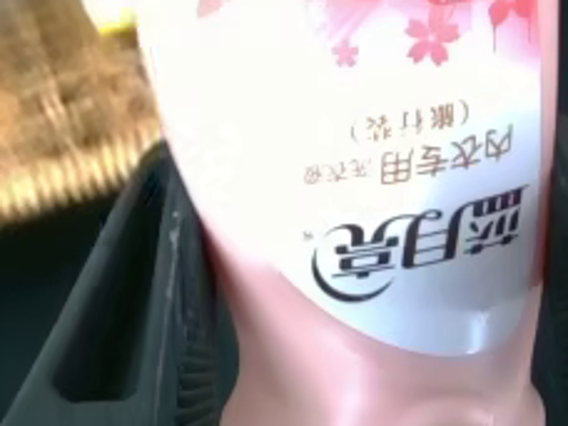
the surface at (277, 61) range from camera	0.087 m
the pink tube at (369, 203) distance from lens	0.093 m
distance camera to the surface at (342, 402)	0.109 m
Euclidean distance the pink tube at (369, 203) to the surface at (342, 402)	0.030 m
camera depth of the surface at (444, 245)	0.098 m
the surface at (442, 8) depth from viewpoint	0.087 m
